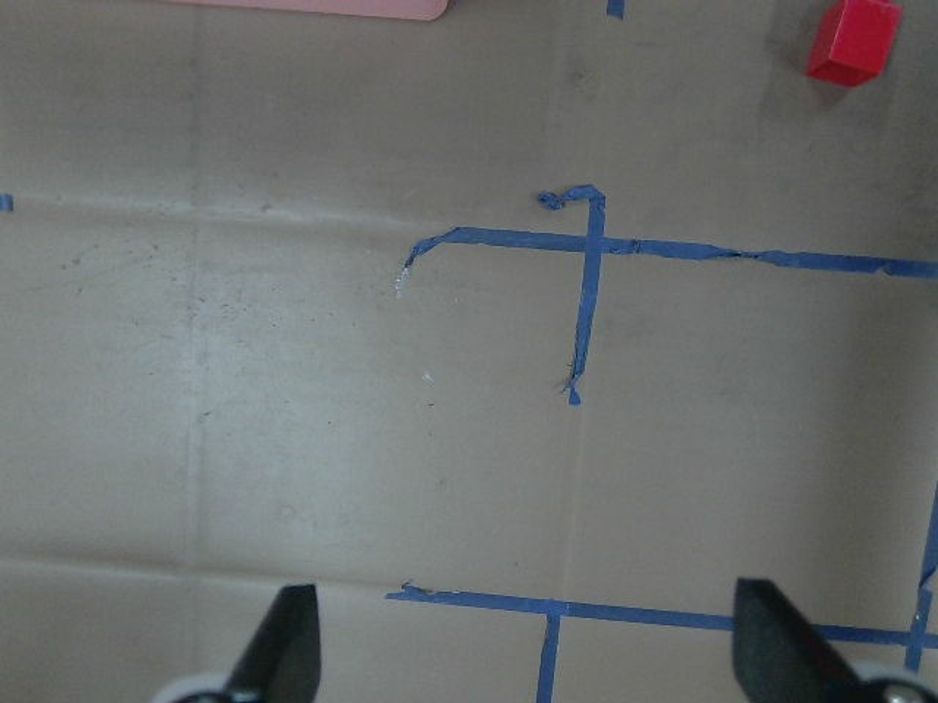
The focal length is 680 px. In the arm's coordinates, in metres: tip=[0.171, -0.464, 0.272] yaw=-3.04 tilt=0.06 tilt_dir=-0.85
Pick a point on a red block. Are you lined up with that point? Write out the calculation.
Red block: pixel (858, 28)
Going straight down, the gripper lands at: (509, 419)
Offset right in the picture ≈ 0.194 m
Offset up in the picture ≈ 0.218 m
Picture right, in the arm's axes = (cos(yaw), sin(yaw)) = (cos(-3.04), sin(-3.04)) = (-0.995, -0.101)
Picture up, in the arm's axes = (-sin(yaw), cos(yaw)) = (0.101, -0.995)
Move = offset right × picture right + offset up × picture up = 0.194 × (-0.995, -0.101) + 0.218 × (0.101, -0.995) = (-0.171, -0.237) m
Target = tip + move = (0.171, -0.464) + (-0.171, -0.237) = (0.000, -0.701) m
Distance to move = √((-0.171)² + (-0.237)²) = 0.292 m
Lined up (within 0.02 m)? 0.292 ≥ 0.02, so no
